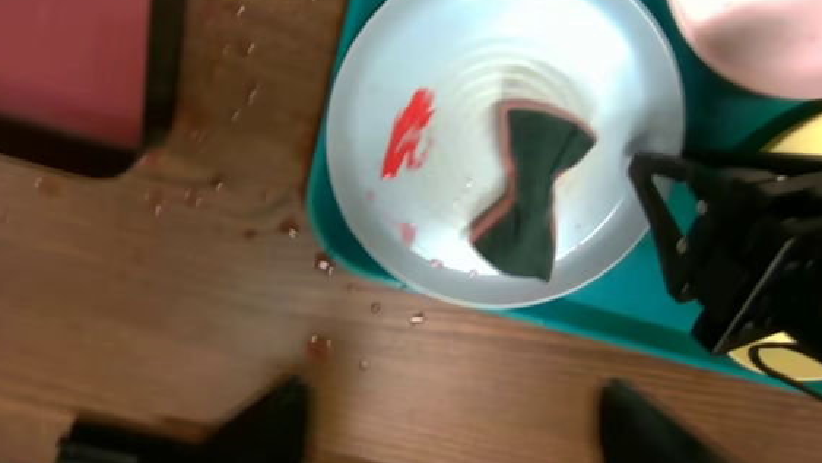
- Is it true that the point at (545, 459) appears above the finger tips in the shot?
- no
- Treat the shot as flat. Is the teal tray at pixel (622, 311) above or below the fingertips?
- above
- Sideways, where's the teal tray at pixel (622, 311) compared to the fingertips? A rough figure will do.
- right 111 millimeters
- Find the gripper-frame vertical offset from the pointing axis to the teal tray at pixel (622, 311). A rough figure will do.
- down 113 millimeters
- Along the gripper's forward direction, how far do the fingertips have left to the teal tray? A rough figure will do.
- 186 millimeters
